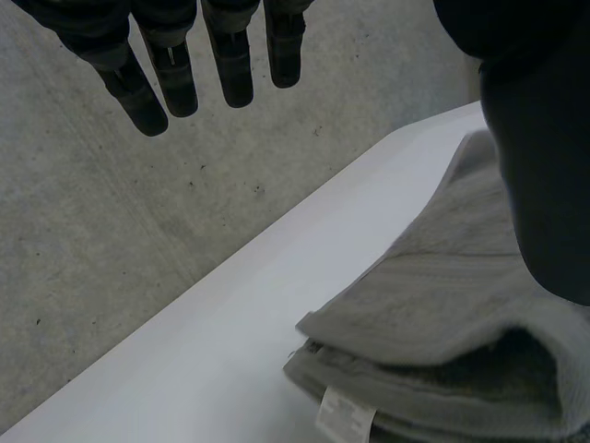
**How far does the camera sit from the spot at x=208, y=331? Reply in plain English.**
It's roughly 423 millimeters from the lens.

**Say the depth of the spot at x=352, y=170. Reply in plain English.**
It's 778 millimeters away.

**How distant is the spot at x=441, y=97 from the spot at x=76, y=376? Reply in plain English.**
1122 millimeters

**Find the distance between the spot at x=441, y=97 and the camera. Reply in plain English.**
That's 1083 millimeters.

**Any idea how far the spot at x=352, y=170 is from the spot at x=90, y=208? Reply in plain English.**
They're about 501 millimeters apart.

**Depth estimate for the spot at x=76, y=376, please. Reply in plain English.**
Maybe 540 millimeters.

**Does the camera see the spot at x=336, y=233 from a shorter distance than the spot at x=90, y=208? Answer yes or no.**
yes

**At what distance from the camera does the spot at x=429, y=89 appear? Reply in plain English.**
Approximately 1050 millimeters.

